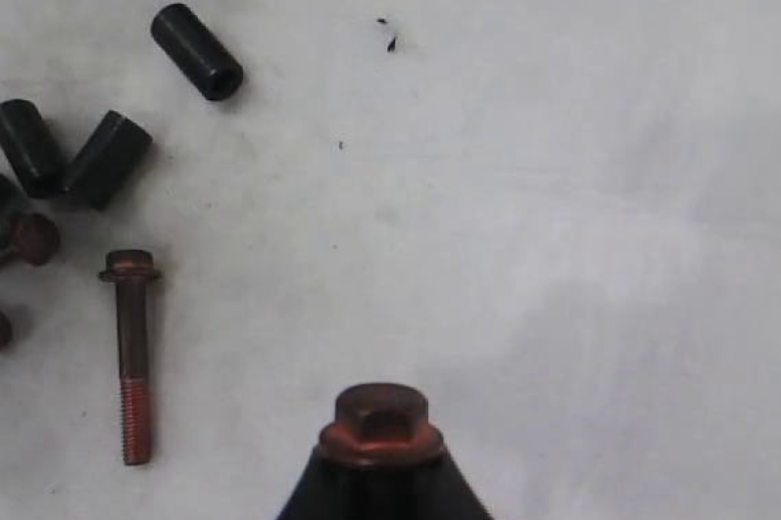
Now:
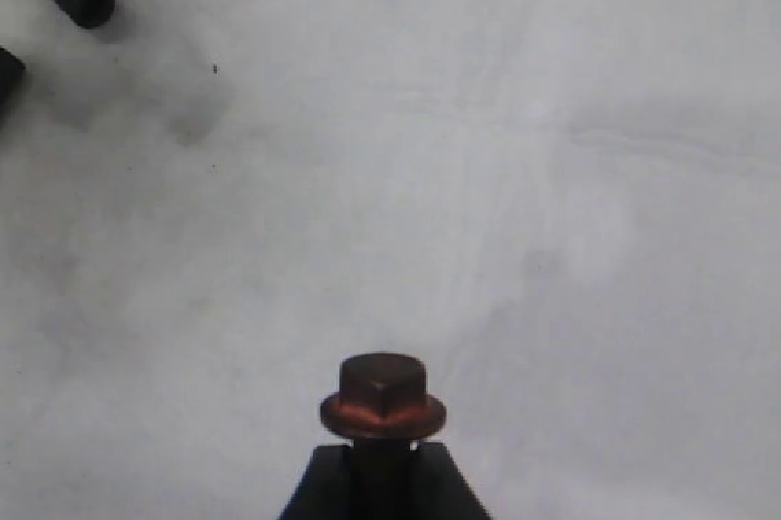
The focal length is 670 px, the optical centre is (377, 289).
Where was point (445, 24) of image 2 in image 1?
[586, 103]
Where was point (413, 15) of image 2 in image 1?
[552, 93]
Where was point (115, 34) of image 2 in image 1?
[241, 107]
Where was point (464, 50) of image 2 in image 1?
[607, 131]
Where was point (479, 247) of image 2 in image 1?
[617, 347]
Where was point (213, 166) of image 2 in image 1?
[334, 247]
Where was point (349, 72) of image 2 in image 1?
[480, 151]
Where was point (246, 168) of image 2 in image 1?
[368, 249]
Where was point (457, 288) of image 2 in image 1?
[591, 391]
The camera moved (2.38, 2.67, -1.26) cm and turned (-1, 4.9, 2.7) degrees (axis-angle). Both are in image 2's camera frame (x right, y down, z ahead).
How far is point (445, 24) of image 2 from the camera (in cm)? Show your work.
Same point in image 1: (586, 103)
Lens distortion: small
Without the rotation = (586, 103) rotated by (1, -4.9, -2.7) degrees = (516, 86)
Shift in x = 516 - 445 = 71 px
Pixels from centre = 516 - 377 = 139 px
Depth = (focal length · move right - pixels from centre · move ahead) / shift = (670 · 2.38 - 139 · (-1.26)) / 71 = (1594.6 - (-175.14)) / 71 = 1769.74 / 71 = 24.9 cm
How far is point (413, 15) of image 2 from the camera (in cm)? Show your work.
Same point in image 1: (552, 93)
Lens distortion: small
Without the rotation = (552, 93) rotated by (1, -4.9, -2.7) degrees = (483, 77)
Shift in x = 483 - 413 = 70 px
Pixels from centre = 483 - 377 = 106 px
Depth = (focal length · move right - pixels from centre · move ahead) / shift = (670 · 2.38 - 106 · (-1.26)) / 70 = (1594.6 - (-133.56)) / 70 = 1728.16 / 70 = 24.7 cm
